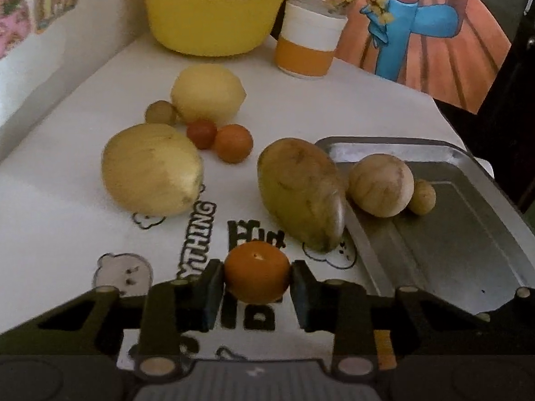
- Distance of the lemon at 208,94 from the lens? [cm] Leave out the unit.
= 25.9
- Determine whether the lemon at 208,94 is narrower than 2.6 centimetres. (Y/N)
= N
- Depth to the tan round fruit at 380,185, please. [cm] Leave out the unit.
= 22.5
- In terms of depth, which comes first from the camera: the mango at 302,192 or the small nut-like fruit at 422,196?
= mango
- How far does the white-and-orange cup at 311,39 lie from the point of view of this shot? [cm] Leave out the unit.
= 38.3
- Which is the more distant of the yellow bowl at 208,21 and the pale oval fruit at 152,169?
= yellow bowl
